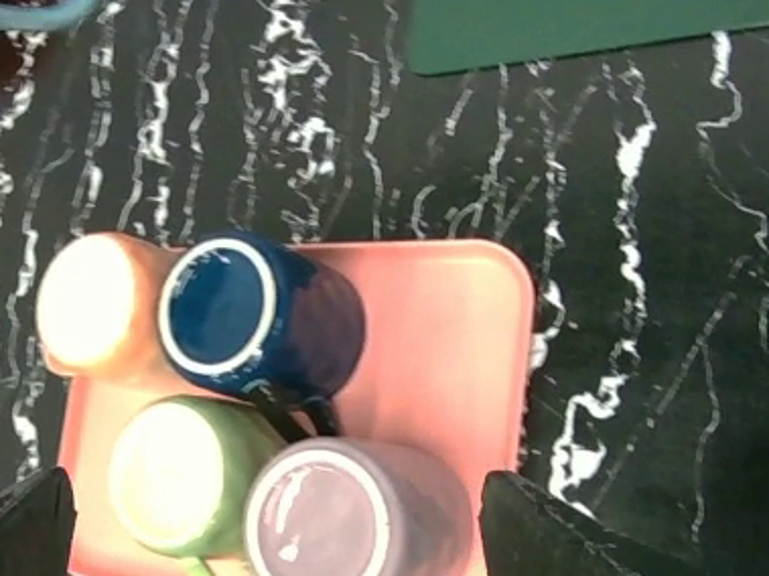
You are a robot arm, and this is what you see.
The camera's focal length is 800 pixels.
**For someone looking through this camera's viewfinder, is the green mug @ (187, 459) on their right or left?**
left

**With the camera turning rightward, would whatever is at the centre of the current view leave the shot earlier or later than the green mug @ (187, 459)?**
later

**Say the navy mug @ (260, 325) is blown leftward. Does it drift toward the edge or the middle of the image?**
the edge

